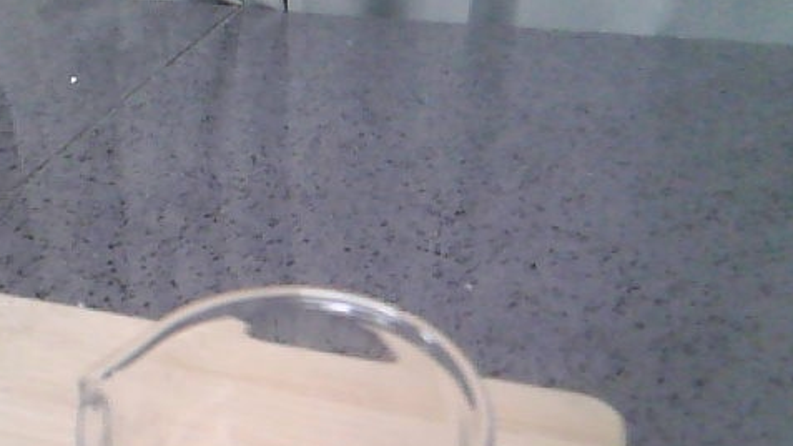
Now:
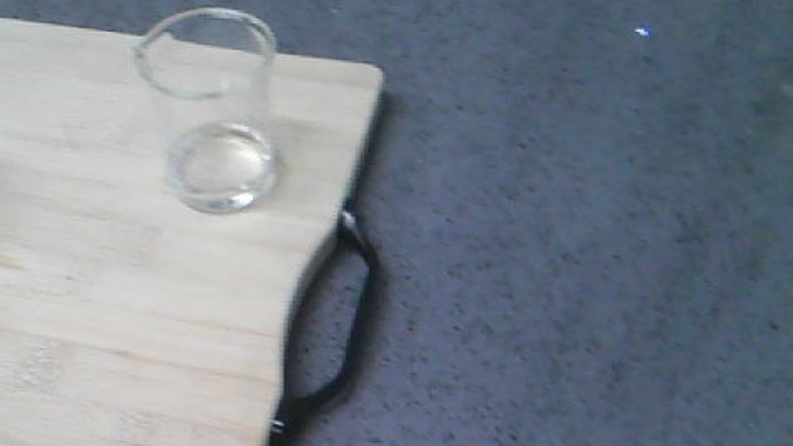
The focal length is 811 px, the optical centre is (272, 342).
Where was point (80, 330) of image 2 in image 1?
out of view
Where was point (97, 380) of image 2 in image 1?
out of view
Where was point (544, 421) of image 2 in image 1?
out of view
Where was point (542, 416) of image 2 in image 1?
out of view
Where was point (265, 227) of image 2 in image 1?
out of view
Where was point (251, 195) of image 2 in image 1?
out of view
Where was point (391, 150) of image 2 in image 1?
out of view
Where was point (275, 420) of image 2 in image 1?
out of view
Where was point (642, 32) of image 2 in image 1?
out of view
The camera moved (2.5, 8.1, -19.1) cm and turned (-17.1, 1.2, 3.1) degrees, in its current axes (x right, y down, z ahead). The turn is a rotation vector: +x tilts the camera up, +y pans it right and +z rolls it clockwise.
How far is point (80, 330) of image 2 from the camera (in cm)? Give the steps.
Match in image 1: out of view, so can't triangulate
Depth ≈ 29.2 cm
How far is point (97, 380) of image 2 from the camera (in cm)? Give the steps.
Match in image 1: out of view, so can't triangulate
Depth ≈ 28.0 cm
